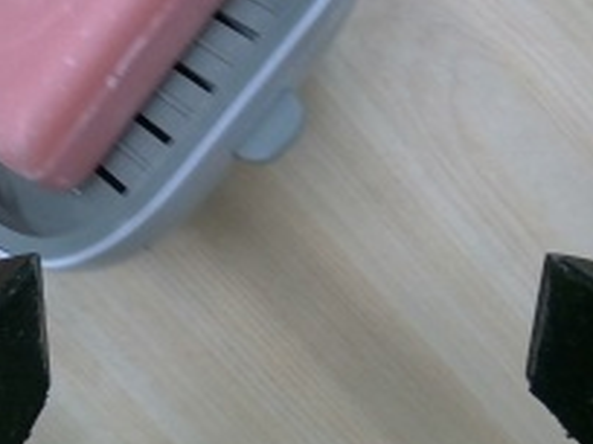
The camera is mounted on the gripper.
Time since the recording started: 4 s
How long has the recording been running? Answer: 4 seconds
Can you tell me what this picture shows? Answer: A pink bar of soap sits in a grey slotted dish on a light wood-grain surface, with two dark gripper fingers at the lower edges of the view.
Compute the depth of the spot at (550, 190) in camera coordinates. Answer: 208 millimetres
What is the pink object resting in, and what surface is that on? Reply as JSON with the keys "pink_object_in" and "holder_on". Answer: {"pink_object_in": "grey slotted dish", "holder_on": "light wood-grain surface"}
